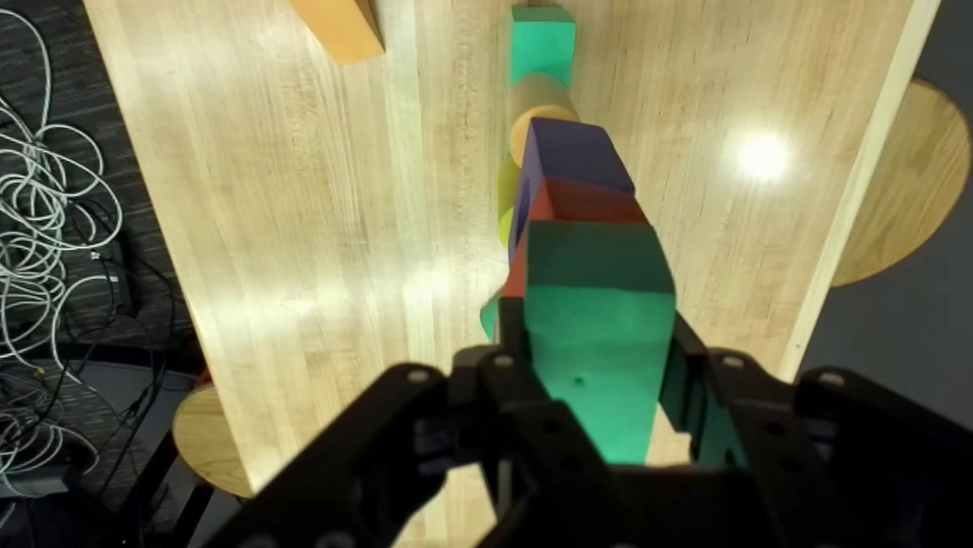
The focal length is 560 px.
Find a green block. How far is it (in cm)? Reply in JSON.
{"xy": [542, 35], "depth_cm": 32.9}
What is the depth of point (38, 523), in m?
1.806
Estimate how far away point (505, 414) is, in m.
0.100
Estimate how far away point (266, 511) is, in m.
0.081
